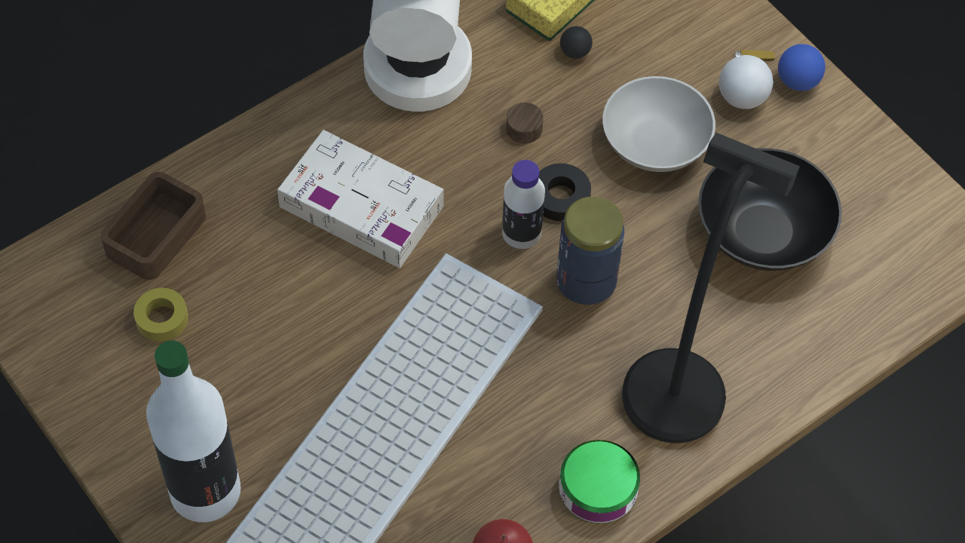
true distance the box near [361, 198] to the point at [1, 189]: 1.09 m
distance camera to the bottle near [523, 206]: 2.13 m
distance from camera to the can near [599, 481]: 2.02 m
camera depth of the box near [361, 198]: 2.19 m
